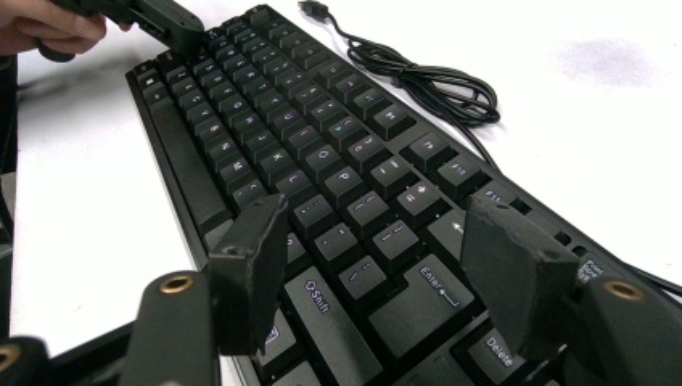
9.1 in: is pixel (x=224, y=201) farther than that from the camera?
no

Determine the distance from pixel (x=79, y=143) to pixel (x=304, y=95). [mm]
about 174 mm

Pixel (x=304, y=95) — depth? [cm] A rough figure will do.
about 20 cm

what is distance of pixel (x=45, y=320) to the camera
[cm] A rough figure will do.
about 16 cm

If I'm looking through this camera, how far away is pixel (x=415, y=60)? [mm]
about 240 mm

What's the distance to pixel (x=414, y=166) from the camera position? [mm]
about 161 mm

